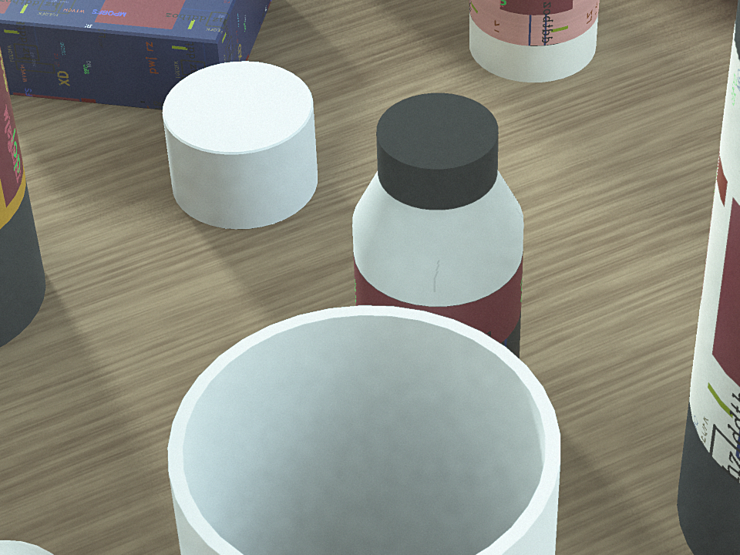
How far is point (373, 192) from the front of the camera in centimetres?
48.0

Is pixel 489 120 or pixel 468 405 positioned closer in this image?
pixel 468 405

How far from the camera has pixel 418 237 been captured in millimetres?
471

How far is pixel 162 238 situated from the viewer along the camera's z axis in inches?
23.12

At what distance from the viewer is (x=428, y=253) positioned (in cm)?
47.1

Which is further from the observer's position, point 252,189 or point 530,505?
point 252,189

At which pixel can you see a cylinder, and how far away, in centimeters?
(241, 144), 57.1 centimeters

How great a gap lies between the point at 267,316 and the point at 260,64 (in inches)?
3.45

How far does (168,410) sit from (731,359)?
170 mm

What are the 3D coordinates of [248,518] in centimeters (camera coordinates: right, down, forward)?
(-2.8, 5.5, 44.0)

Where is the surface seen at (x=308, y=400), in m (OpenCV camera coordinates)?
(-0.014, 0.028, 0.429)

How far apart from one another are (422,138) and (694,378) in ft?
0.291

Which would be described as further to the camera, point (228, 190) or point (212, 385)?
point (228, 190)

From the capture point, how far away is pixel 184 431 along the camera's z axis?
0.391m

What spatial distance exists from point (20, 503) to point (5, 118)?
104mm

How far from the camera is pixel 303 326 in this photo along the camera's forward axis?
41.3cm

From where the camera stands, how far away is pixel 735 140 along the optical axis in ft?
1.332

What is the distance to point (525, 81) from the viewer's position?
0.639 m
